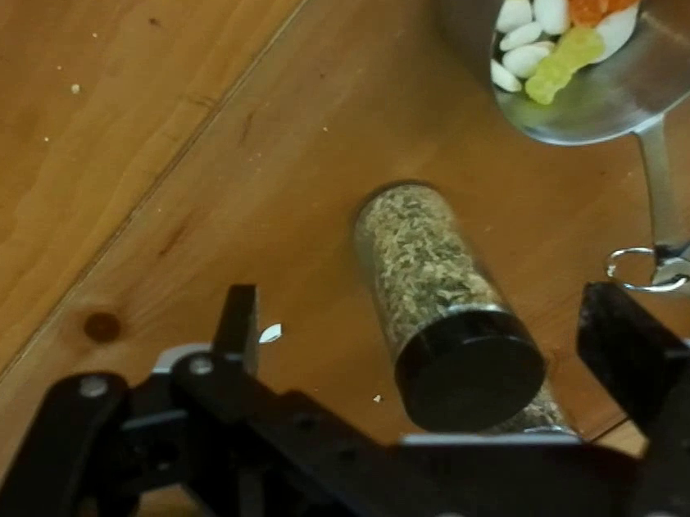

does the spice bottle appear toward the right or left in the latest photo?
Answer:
Right.
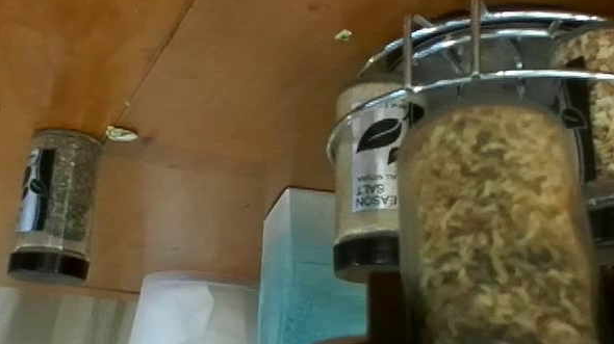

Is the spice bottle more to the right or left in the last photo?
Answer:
Left.
